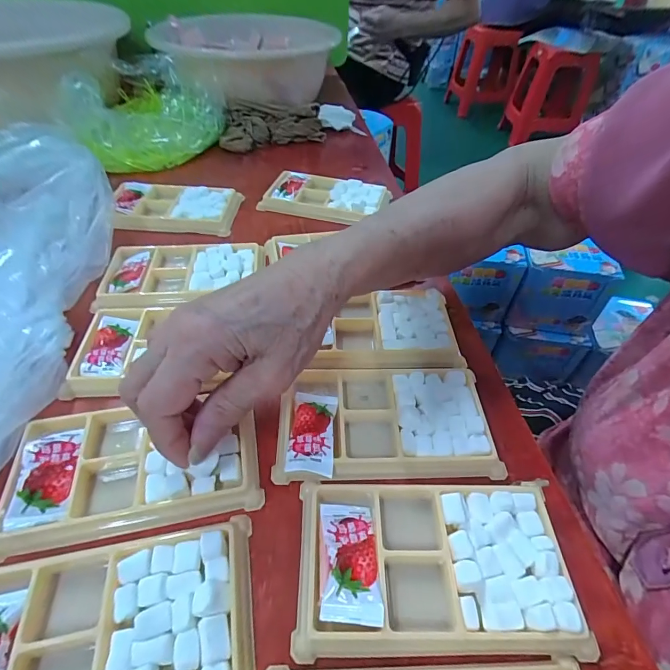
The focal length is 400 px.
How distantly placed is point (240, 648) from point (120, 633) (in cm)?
5.4

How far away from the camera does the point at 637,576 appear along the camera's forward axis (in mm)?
245

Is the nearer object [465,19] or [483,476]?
[483,476]

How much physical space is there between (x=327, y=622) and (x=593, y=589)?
0.447 ft

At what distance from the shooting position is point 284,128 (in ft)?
1.779

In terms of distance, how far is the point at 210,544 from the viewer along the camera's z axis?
7.83 inches

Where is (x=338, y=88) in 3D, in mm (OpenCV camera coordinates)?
(7, -464, 746)

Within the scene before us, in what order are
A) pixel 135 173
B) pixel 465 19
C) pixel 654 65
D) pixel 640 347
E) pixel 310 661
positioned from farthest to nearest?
pixel 654 65 → pixel 465 19 → pixel 135 173 → pixel 640 347 → pixel 310 661

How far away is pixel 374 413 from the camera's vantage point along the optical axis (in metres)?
0.256

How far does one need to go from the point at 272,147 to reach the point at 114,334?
363 millimetres

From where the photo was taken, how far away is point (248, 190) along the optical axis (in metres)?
0.473

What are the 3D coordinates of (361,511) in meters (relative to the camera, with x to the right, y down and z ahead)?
(0.015, 0.098, 0.219)

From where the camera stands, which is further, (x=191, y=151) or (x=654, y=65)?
(x=654, y=65)

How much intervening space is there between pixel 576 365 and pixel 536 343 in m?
0.097

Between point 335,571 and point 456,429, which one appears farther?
point 456,429

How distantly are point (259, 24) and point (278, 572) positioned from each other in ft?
2.667

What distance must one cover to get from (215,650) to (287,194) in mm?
392

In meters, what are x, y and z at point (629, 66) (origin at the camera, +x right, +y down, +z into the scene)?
(1.517, -1.378, 2.031)

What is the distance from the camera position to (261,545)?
0.209 meters

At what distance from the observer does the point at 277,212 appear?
435mm

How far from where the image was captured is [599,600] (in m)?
0.197

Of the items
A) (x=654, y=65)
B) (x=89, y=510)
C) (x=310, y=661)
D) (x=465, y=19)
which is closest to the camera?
(x=310, y=661)

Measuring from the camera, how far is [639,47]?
199.6 centimetres
